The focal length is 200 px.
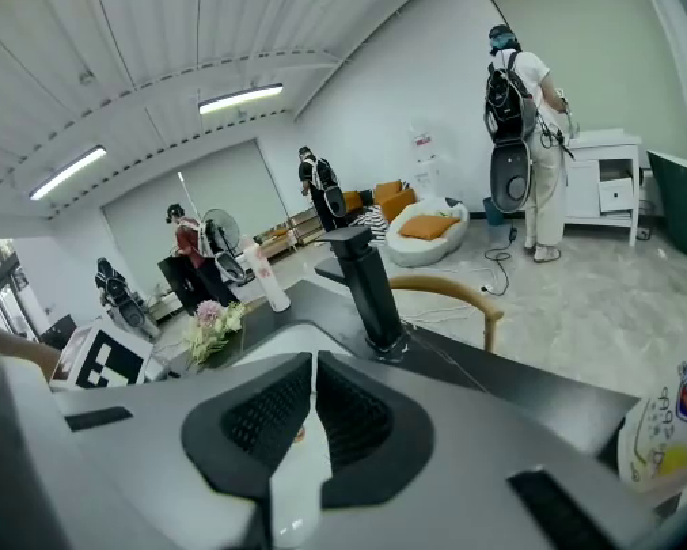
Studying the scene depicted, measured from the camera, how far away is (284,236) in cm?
401.3

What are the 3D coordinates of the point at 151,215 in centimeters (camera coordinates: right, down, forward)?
(-361.7, -106.4, 281.6)

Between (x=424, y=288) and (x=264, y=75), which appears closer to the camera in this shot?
(x=424, y=288)

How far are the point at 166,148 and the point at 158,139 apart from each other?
50.9 centimetres

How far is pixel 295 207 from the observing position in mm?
4314

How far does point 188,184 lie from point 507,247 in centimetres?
494.9

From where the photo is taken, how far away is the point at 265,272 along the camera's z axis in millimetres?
473

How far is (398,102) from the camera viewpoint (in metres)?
2.131

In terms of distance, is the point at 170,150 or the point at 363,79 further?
the point at 170,150

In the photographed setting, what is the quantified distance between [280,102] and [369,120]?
2.007 m

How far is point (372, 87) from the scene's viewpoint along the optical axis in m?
2.213

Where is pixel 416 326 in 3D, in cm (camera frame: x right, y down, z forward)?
(11.5, 8.2, 32.0)

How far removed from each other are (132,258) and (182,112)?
2.860 metres

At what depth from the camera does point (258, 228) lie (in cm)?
406.4

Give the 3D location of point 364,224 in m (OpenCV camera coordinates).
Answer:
(0.318, -0.738, 2.977)

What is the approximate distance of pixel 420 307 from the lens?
4.764 feet

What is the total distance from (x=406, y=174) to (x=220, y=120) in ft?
11.118

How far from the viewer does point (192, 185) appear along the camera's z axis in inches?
122.97

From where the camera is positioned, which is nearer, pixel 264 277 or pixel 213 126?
pixel 264 277

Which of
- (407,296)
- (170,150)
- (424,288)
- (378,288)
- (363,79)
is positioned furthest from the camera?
(170,150)

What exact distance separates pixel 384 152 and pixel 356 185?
3.184 ft

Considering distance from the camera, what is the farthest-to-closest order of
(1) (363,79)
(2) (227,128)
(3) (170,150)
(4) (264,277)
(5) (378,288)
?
(2) (227,128), (3) (170,150), (1) (363,79), (4) (264,277), (5) (378,288)

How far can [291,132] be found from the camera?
3827mm
